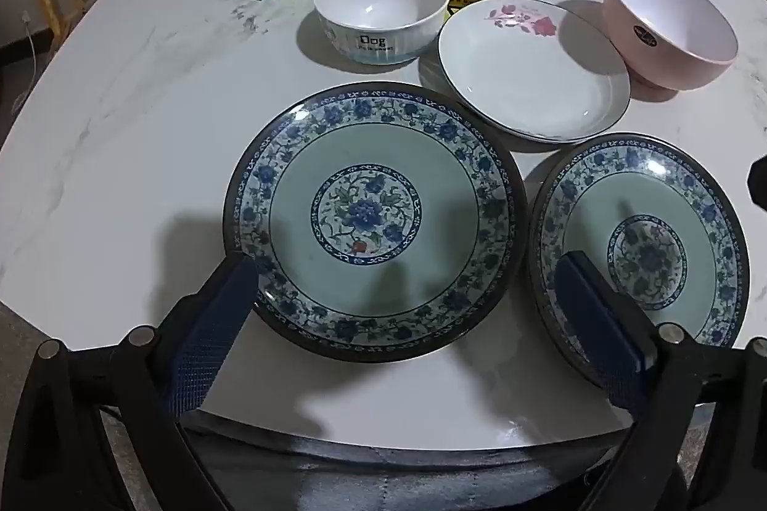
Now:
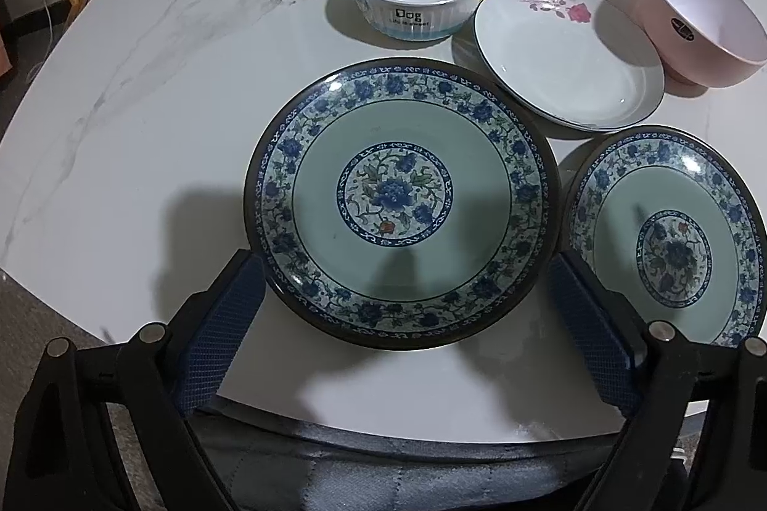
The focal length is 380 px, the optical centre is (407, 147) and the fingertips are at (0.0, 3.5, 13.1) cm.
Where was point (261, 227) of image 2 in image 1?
[240, 251]
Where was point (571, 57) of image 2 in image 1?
[537, 70]
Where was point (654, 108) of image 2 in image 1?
[620, 115]
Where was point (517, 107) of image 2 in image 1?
[481, 124]
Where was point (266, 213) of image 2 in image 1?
[245, 237]
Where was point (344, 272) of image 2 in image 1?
[321, 290]
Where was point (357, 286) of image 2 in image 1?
[333, 303]
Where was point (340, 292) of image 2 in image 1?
[316, 310]
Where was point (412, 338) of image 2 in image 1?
[386, 351]
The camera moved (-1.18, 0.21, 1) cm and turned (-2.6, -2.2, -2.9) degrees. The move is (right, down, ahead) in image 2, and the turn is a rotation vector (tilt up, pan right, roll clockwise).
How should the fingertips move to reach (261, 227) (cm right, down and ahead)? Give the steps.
Match in image 1: (240, 251)
Lens distortion: too large to triangulate
Depth: about 21.5 cm
Right of the camera: about -8.9 cm
Down from the camera: about 4.8 cm
Offset = (right, down, depth) - fingertips = (-8.9, 4.8, 21.5) - (0.0, 3.5, 13.1) = (-8.9, 1.3, 8.4) cm
Would closing now pinch that exact spot? no
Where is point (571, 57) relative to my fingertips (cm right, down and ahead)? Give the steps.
Match in image 1: (537, 70)
Lens distortion: too large to triangulate
Depth: about 31.1 cm
Right of the camera: about 14.7 cm
Down from the camera: about -8.1 cm
Offset = (right, down, depth) - fingertips = (14.7, -8.1, 31.1) - (0.0, 3.5, 13.1) = (14.7, -11.6, 18.0) cm
Would closing now pinch that exact spot? no
